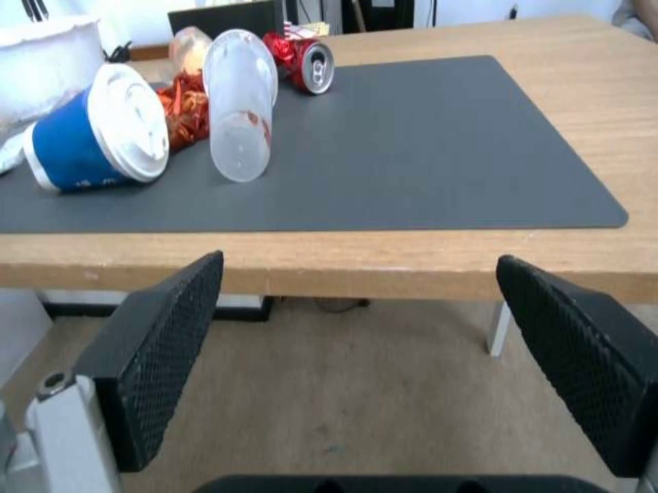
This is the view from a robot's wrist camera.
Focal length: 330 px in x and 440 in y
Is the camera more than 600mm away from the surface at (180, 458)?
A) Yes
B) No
A
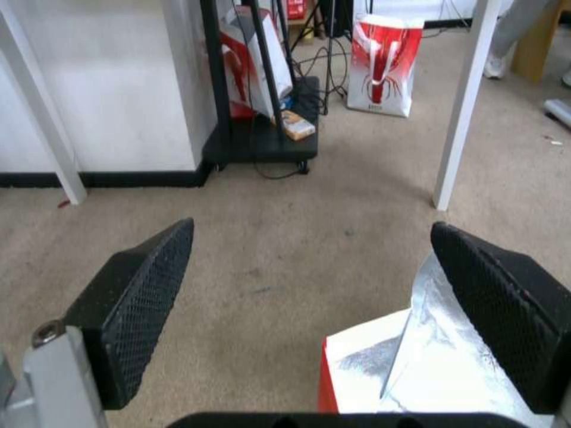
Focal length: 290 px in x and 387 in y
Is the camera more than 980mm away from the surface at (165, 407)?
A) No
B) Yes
A
